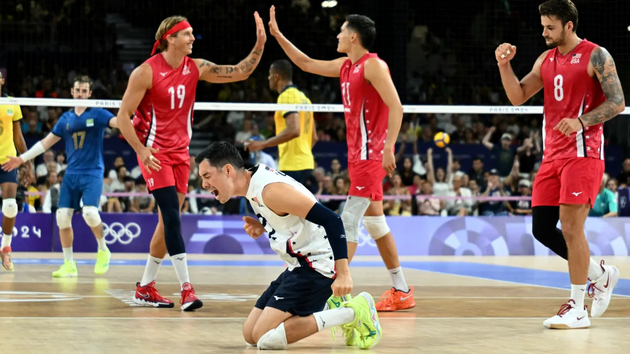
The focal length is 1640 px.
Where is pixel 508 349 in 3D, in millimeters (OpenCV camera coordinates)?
(1062, 946, 8961)

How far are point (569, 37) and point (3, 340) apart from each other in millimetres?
4641

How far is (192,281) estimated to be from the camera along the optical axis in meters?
17.5

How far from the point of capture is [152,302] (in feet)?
42.2

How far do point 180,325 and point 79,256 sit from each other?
50.2 ft

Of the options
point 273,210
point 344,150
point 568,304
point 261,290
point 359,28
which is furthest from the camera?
point 344,150

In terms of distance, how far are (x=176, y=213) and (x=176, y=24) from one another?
155cm

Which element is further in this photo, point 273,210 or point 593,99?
point 593,99

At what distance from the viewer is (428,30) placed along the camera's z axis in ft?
143

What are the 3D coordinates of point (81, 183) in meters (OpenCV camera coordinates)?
(-2.73, 0.08, 19.16)

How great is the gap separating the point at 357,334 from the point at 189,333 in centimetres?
126

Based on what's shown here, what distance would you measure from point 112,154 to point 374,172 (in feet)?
73.2

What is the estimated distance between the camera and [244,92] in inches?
1614

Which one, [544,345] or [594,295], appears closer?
[544,345]

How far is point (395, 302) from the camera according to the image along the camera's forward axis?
13.0 meters

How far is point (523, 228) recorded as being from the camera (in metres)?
29.4

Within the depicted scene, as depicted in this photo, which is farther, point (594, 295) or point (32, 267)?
point (32, 267)

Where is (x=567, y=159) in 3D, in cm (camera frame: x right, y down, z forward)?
(174, -12, 1129)

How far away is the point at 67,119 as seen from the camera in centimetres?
1906

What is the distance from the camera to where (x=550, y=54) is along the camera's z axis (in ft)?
38.7

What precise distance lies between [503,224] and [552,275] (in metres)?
8.66

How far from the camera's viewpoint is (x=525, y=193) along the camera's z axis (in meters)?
33.0

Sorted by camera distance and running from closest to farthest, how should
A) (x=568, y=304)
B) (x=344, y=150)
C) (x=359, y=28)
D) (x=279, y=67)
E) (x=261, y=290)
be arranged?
(x=568, y=304) < (x=359, y=28) < (x=261, y=290) < (x=279, y=67) < (x=344, y=150)
